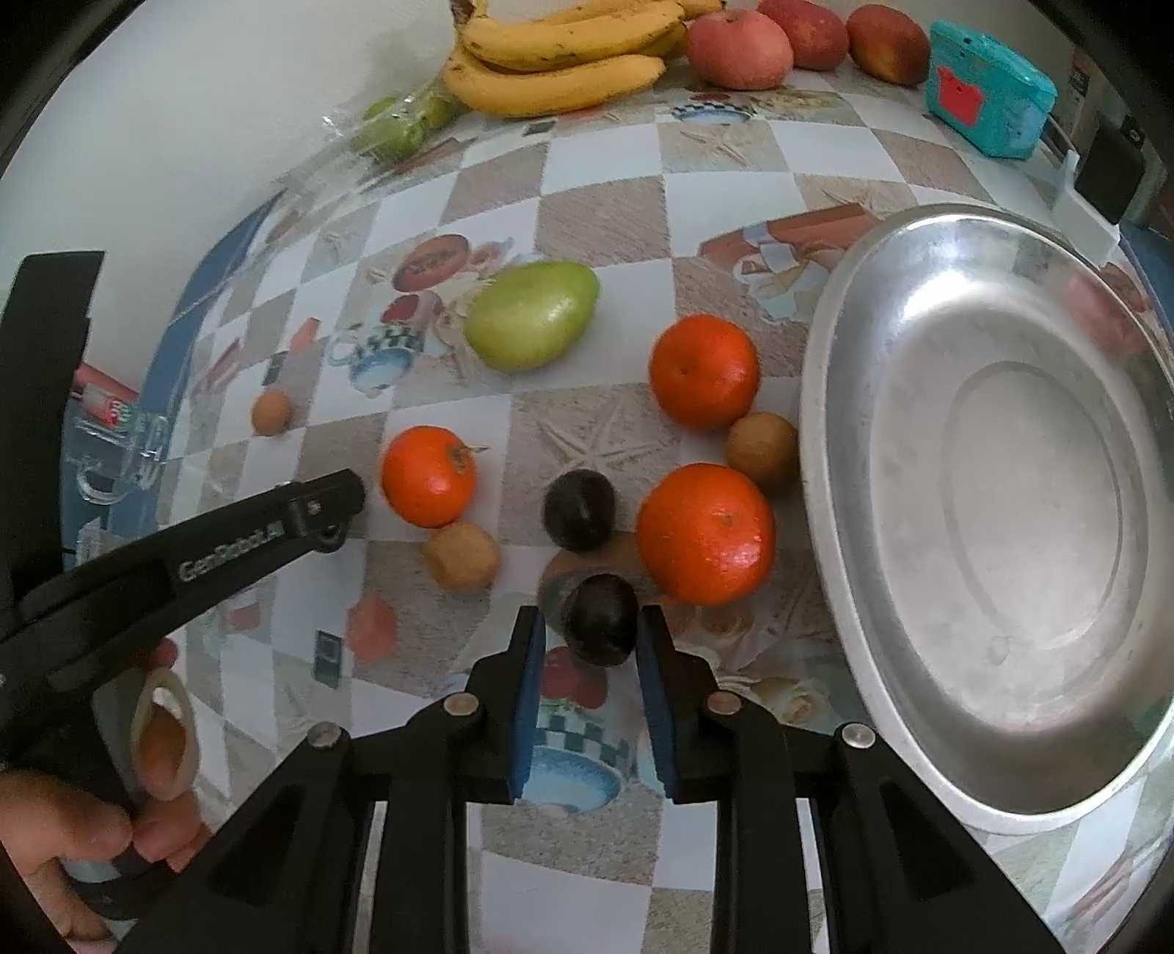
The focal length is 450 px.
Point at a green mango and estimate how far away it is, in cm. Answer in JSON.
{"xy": [536, 310], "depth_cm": 14.7}
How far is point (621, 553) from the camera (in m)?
0.150
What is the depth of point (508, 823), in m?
0.136
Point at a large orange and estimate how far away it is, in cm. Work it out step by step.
Location: (703, 525)
Endpoints: (705, 463), (705, 605)
Size in the image = 605 - 463 = 142 px
True size ≈ 3.9 cm
Distance = focal length * true size / size in the image = 450 * 3.9 / 142 = 12.4 cm
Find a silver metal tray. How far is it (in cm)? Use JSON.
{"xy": [955, 564], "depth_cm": 11.4}
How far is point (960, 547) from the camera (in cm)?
11.4
